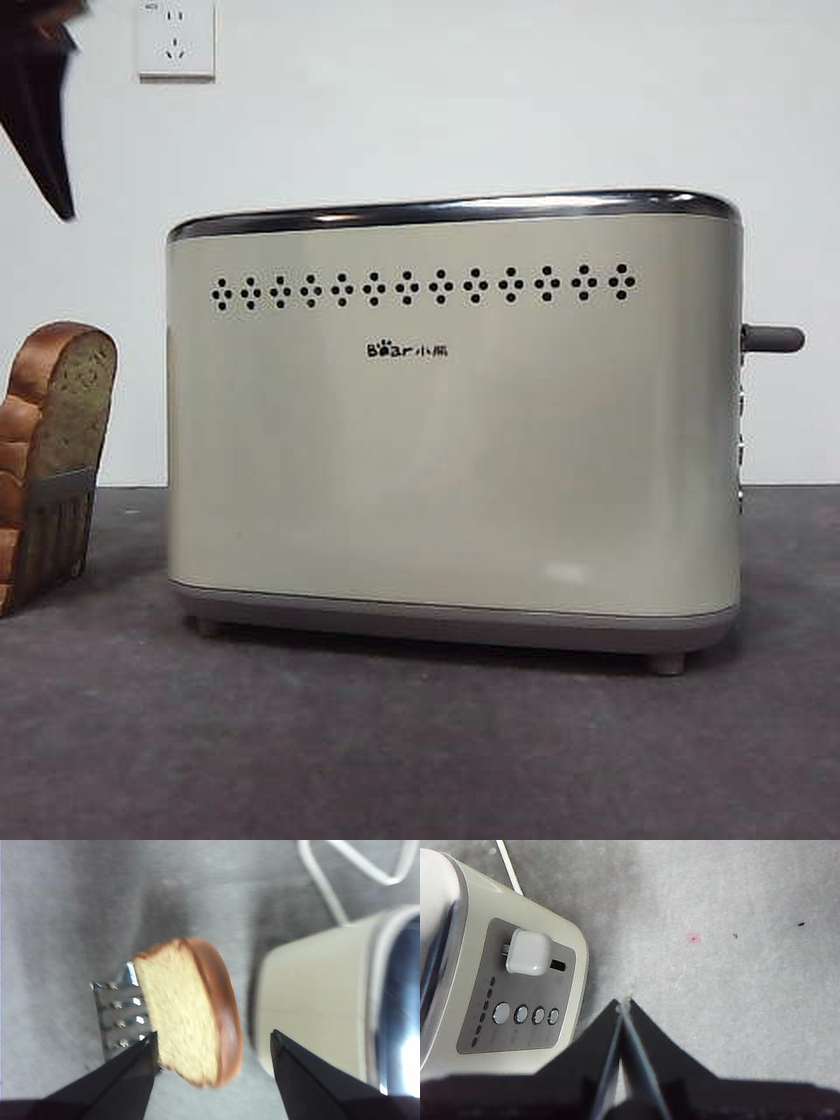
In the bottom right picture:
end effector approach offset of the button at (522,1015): 105 millimeters
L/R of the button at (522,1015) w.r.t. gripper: Left
